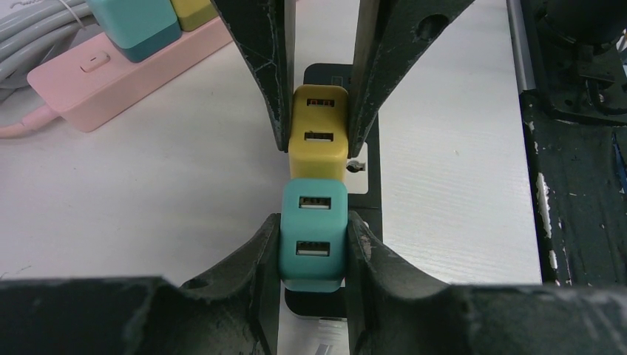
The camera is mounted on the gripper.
1. Measuring horizontal pixel position from the image's left edge, is the adapter at x=90, y=84 farther from that edge than the teal plug at x=314, y=214?
1) no
2) yes
1
2. If a depth image from this camera shows near things brighter, would the adapter at x=90, y=84 appear darker than the teal plug at x=314, y=214?
1) no
2) yes
2
3. Sliding a ruler held flat across the picture from its top edge downward, which of the yellow plug at x=319, y=138 or the adapter at x=90, y=84 does the ruler reach first?
1) the yellow plug
2) the adapter
2
4. If the adapter at x=90, y=84 had been mistakenly moved to exactly where the yellow plug at x=319, y=138 is, which way would it need to go back in the image, right or left?
1) right
2) left
2
5. Using a depth slice that isolates whichever of the teal plug at x=314, y=214 and the adapter at x=90, y=84 is nearer, would the slice exclude the adapter at x=90, y=84?
1) yes
2) no
1
